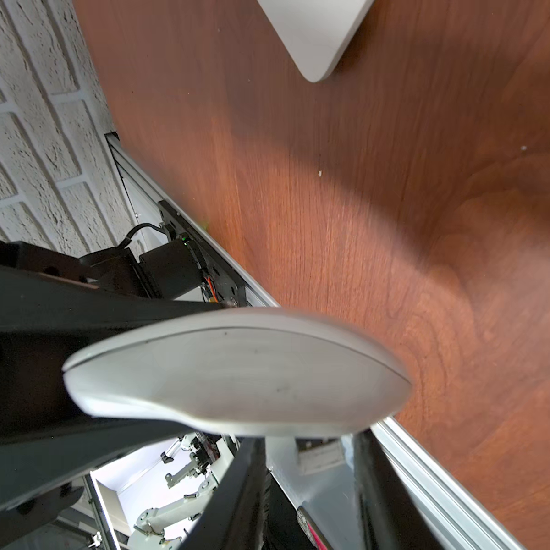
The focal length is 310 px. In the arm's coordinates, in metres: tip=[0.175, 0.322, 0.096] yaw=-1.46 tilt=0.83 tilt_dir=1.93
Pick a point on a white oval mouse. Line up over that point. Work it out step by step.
White oval mouse: at (234, 376)
Where the gripper would land: (455, 305)
Error right in the picture ≈ -0.017 m
Error up in the picture ≈ 0.028 m (measured in the arm's xy plane; from this camera angle, the point appears below the landing spot)
Picture right, in the arm's axes = (cos(yaw), sin(yaw)) = (cos(-1.46), sin(-1.46)) = (0.111, -0.994)
Picture up, in the arm's axes = (-sin(yaw), cos(yaw)) = (0.994, 0.111)
Move = error right · picture right + error up · picture up = -0.017 · (0.111, -0.994) + 0.028 · (0.994, 0.111) = (0.026, 0.020) m
Goal = tip + move = (0.175, 0.322) + (0.026, 0.020) = (0.201, 0.342) m
Distance to move = √(0.026² + 0.020²) = 0.033 m
Lined up to begin with (within 0.02 m)? 0.033 ≥ 0.02, so no
